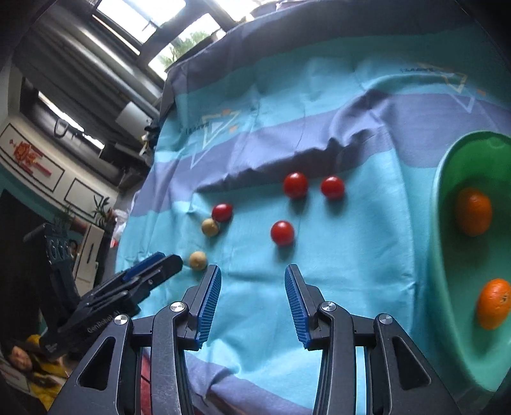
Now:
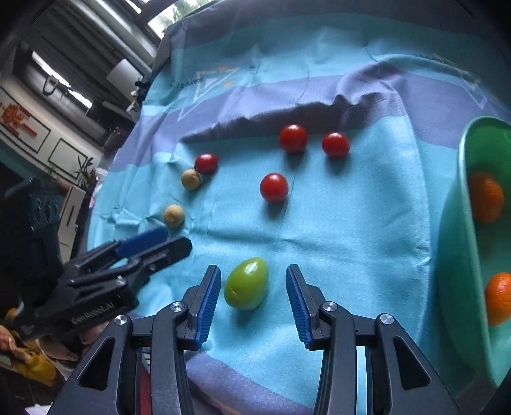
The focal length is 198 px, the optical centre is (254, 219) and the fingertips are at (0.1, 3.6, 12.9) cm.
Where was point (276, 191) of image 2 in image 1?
[284, 236]
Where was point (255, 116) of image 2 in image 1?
[260, 166]
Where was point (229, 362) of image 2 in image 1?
[252, 380]
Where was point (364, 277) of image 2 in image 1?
[362, 302]
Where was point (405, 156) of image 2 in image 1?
[391, 192]
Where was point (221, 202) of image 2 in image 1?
[238, 247]
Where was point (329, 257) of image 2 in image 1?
[332, 288]
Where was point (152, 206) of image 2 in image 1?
[178, 252]
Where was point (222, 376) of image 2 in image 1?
[247, 391]
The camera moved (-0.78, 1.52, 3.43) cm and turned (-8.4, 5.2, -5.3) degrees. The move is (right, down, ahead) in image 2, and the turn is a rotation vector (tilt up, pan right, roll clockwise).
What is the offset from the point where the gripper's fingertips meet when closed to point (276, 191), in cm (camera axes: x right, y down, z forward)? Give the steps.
Same point in image 1: (284, 236)
Lens distortion: small
Without the rotation = (284, 236) rotated by (8.4, -5.2, 5.3) degrees = (265, 209)
Shift in y = 209 - 191 = 18 px
Pixels from centre = 209 - 219 = -10 px
Depth = (focal length × move down - pixels from centre × move ahead) / shift = (198 × 1.52 - (-10) × 3.43) / 18 = (300.96 - (-34.3)) / 18 = 335.26 / 18 = 18.6 cm
Right of the camera = (x - centre x) × depth / focal length = (276 - 254) × 18.6 / 198 = 2.1 cm
Down from the camera = (y - centre y) × depth / focal length = (191 - 219) × 18.6 / 198 = -2.6 cm
From the fingertips = (right, down, depth) - fingertips = (2.1, -2.6, 18.6) - (0.1, 3.6, 12.9) = (2.0, -6.2, 5.7) cm
Between the fingers? no
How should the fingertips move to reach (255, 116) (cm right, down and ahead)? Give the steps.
Same point in image 1: (260, 166)
Lens distortion: too large to triangulate
Estimated depth ≈ 21.7 cm
Right of the camera ≈ 0.1 cm
Down from the camera ≈ -12.6 cm
From the fingertips = (right, down, depth) - fingertips = (0.1, -12.6, 21.7) - (0.1, 3.6, 12.9) = (0.0, -16.2, 8.8) cm
Between the fingers? no
